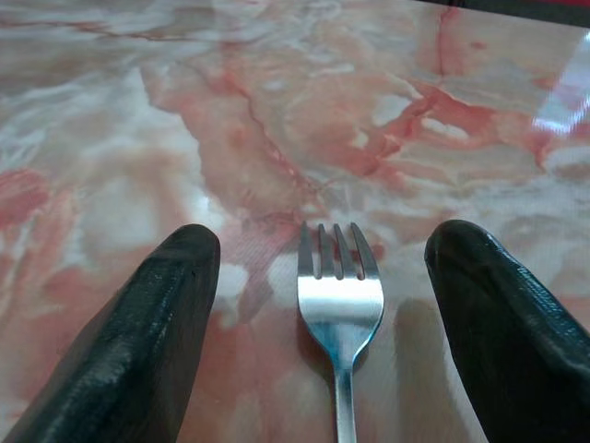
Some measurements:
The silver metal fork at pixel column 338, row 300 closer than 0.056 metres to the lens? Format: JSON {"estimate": false}
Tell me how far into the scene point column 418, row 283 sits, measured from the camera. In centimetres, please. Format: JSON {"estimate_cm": 12.7}
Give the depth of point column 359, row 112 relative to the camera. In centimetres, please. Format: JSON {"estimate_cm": 20.6}
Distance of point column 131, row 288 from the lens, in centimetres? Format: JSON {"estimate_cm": 6.7}
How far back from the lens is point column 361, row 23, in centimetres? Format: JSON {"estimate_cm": 30.6}
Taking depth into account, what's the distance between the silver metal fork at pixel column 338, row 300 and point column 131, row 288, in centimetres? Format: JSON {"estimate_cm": 6.3}
